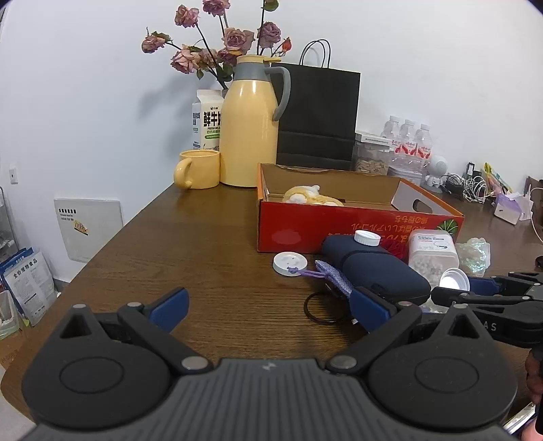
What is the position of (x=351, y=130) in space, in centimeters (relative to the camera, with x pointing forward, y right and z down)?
(64.9, 23.0, -27.0)

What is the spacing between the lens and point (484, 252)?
0.259 meters

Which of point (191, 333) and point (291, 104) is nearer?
point (191, 333)

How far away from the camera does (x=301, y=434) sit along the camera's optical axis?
36 millimetres

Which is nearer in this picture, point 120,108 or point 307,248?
point 307,248

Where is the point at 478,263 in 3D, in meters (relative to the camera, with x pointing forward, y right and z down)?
(0.260, 0.290, 0.051)

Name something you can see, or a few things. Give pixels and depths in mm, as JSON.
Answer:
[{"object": "yellow mug", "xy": [198, 169], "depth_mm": 533}, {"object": "bare counter", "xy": [203, 258], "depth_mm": 308}, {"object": "yellow jug", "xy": [249, 126], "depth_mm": 523}, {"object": "black paper bag", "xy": [317, 115], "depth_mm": 646}]

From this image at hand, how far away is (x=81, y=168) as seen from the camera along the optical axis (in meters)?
0.817

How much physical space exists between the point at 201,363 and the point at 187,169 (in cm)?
52.2

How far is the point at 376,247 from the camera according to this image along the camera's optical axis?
0.844 ft

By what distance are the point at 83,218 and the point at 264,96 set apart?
0.934 metres

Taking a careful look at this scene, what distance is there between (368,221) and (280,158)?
0.438 metres

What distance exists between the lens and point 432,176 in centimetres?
76.4

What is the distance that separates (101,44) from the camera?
0.607 meters

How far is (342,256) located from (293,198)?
15.4cm

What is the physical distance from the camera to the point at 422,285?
0.187 m

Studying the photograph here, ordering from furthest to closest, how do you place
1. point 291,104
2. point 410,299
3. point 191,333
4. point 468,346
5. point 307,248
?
point 291,104 → point 307,248 → point 191,333 → point 410,299 → point 468,346

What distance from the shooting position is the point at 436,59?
0.613 m
